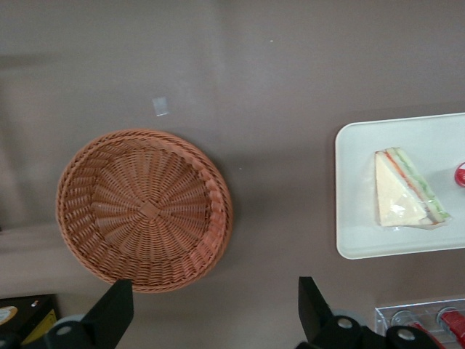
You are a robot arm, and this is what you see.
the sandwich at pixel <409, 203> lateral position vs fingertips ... Right 29.7 centimetres
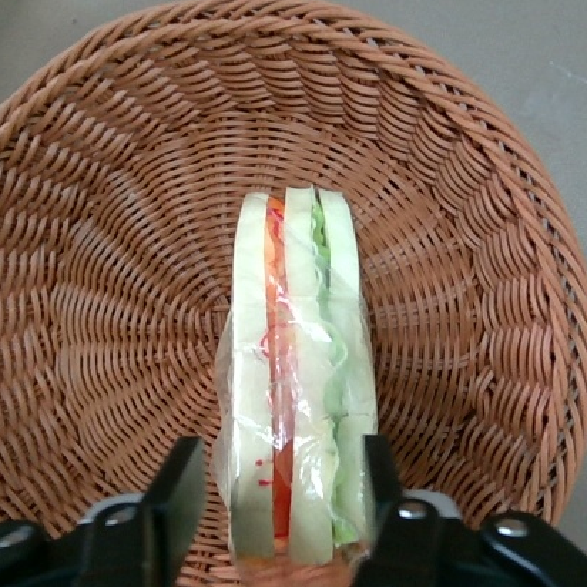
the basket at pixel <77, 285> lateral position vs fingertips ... Left 11.2 centimetres
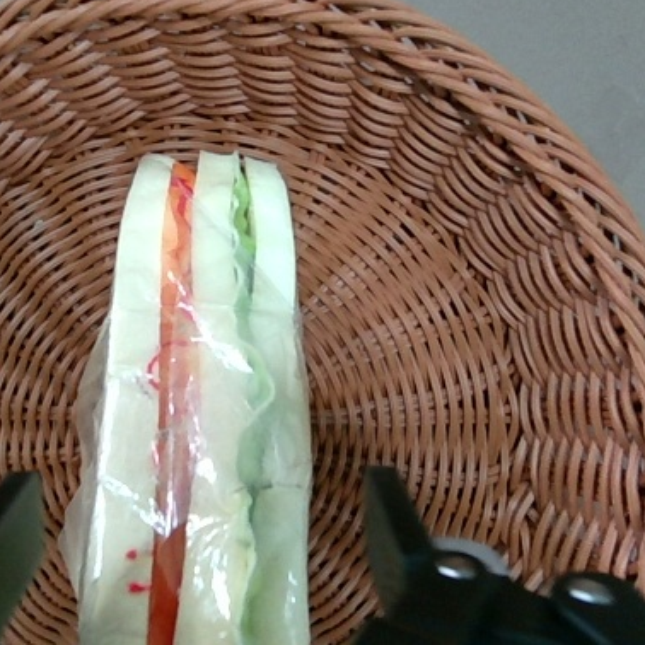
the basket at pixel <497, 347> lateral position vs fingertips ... Right 9.9 centimetres
